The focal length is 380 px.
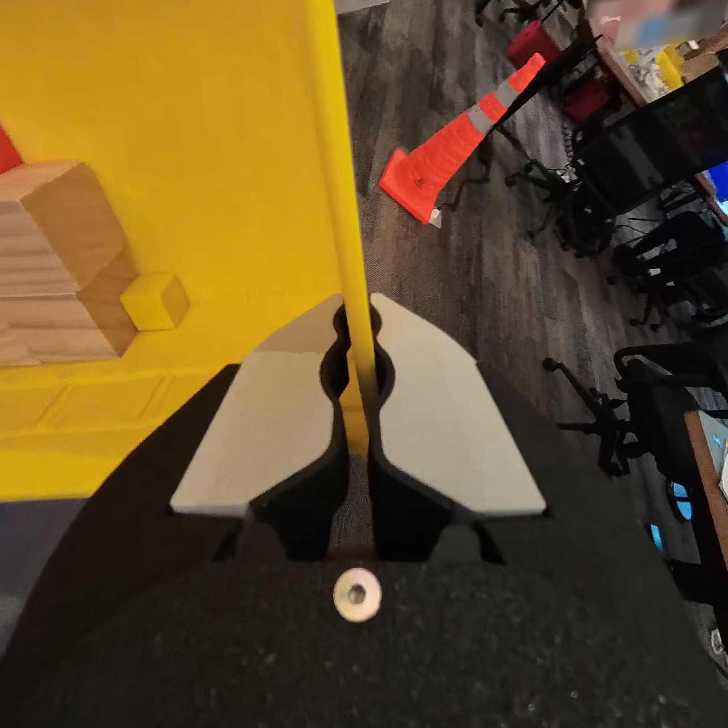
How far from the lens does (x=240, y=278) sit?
0.191 meters

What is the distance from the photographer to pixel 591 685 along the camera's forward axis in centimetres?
4.6

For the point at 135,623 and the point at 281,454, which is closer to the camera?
the point at 135,623

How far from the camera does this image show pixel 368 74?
1.863m

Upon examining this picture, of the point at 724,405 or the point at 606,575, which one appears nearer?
the point at 606,575

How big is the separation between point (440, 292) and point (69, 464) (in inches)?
64.88

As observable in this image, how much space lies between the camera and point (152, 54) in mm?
128

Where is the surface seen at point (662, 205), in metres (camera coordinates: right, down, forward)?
(3.228, -1.732, 4.018)

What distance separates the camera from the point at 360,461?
4.019 feet

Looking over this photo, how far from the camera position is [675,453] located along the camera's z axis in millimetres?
1452

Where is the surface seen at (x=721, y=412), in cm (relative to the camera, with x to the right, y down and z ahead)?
(152.8, 19.3, 167.8)

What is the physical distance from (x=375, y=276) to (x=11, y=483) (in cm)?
141.0

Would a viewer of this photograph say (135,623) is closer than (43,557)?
Yes

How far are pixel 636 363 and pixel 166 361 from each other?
1.873m

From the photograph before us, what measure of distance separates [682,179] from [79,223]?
2.693 metres

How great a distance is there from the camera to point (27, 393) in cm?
17.2

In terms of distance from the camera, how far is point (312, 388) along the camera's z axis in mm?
88
